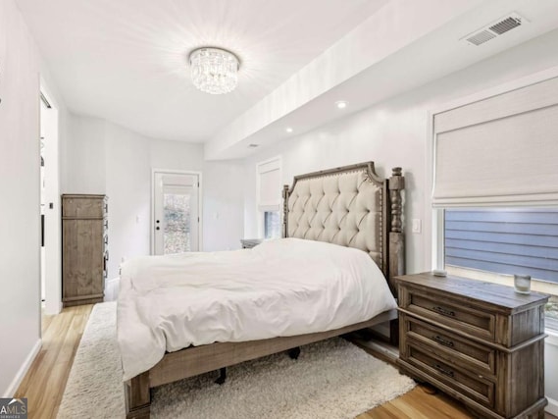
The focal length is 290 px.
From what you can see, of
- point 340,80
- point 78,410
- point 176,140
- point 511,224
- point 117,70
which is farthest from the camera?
point 176,140

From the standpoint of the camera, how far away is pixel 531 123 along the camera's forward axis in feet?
5.92

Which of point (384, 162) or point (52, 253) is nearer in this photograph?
point (384, 162)

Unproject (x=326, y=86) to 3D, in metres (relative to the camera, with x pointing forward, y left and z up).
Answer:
(2.54, -0.41, 1.07)

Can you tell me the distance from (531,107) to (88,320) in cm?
428

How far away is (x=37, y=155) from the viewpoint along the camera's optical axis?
2450mm

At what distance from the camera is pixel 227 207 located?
6158 millimetres

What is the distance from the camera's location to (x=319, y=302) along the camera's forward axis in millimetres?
2046

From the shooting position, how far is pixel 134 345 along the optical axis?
4.67 ft

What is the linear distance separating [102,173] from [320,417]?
14.4ft

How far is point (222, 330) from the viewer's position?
5.44ft

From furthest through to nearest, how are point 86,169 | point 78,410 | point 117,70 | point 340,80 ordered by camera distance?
point 86,169
point 117,70
point 340,80
point 78,410

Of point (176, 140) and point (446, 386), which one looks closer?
point (446, 386)

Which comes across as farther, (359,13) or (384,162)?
(384,162)

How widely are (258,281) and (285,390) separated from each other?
714 millimetres

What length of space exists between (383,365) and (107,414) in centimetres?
185

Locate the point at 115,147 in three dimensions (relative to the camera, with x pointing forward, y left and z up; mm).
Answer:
(4656, 2622, 991)

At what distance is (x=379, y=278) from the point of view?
7.90 ft

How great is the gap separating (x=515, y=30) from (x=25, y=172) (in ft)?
11.1

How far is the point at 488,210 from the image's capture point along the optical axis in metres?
2.13

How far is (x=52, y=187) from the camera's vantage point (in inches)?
134

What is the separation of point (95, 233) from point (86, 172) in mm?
1099

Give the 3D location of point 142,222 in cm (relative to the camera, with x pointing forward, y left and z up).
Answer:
(534, 250, -23)
